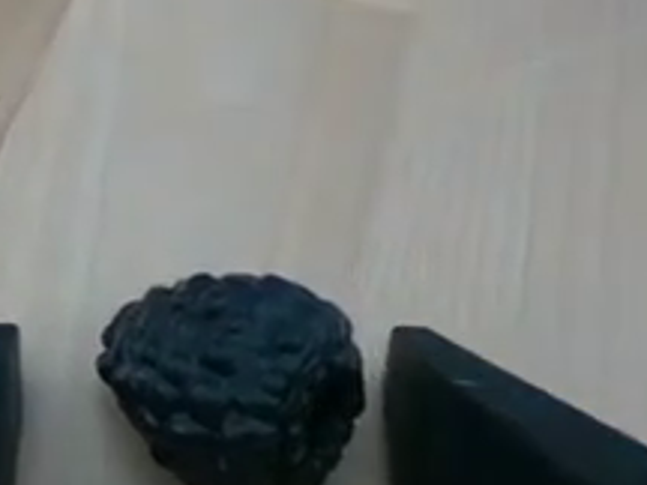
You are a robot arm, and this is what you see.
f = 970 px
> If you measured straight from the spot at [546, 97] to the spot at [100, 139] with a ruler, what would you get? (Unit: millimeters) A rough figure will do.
About 59 mm.
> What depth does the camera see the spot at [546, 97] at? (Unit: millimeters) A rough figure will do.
About 137 mm.
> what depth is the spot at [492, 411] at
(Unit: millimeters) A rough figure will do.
About 88 mm.
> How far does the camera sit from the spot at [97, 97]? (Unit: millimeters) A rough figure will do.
About 122 mm.
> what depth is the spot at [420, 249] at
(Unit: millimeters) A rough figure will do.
About 123 mm.
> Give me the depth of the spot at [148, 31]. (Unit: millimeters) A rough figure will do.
About 128 mm.
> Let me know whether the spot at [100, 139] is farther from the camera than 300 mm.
No.
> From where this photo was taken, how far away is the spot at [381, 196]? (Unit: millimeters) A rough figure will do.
About 125 mm.
